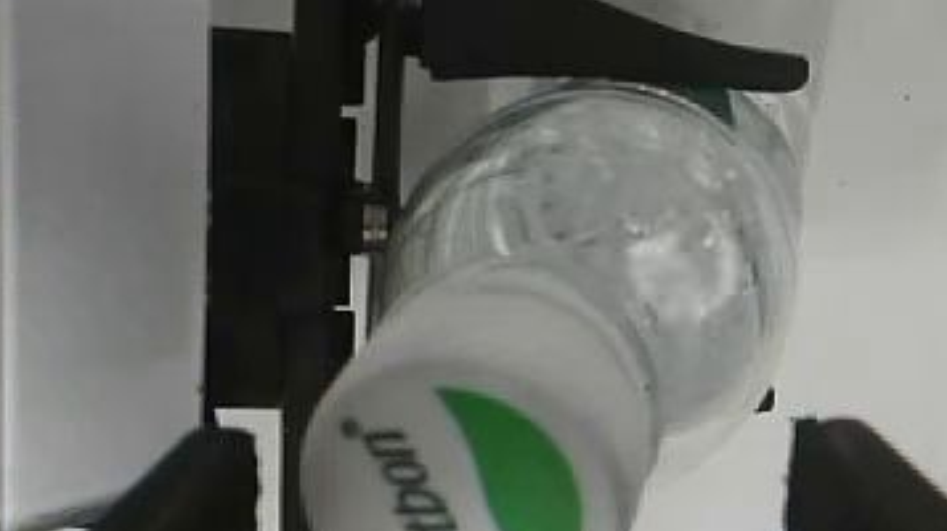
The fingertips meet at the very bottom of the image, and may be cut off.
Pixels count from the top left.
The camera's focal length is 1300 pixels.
Operator: Along the gripper frame's vertical axis, how far is the cap located at (476,481) from where the gripper points? (Unit: cm) Return JSON. Count down as positive.
Robot: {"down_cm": -0.5}
Operator: How far is the cap located at (476,481) from where the picture was taken? (Unit: cm) Return JSON.
Robot: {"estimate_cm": 11.7}
Operator: How far to the left or right of where the gripper is pointing is the cap located at (476,481)? (Unit: cm) Return JSON. Use signs: + is right.
Robot: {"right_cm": -0.4}
